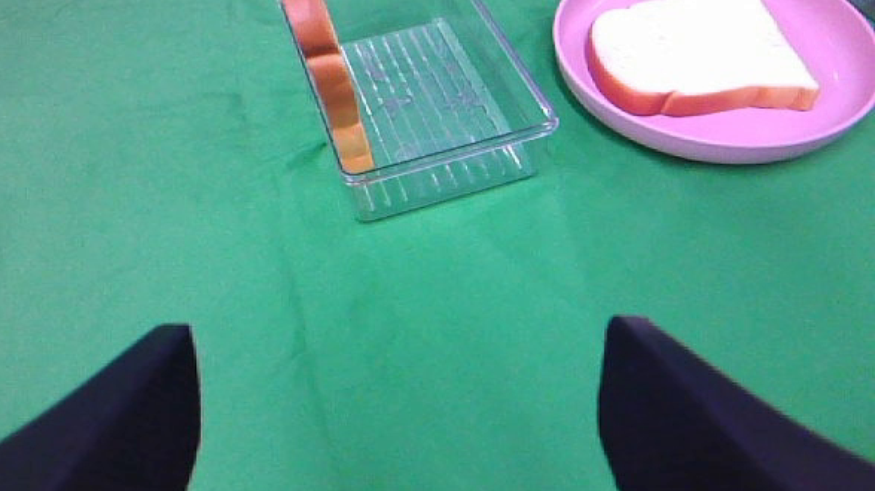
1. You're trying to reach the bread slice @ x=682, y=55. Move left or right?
right
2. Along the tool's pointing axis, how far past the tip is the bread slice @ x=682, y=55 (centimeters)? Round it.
39
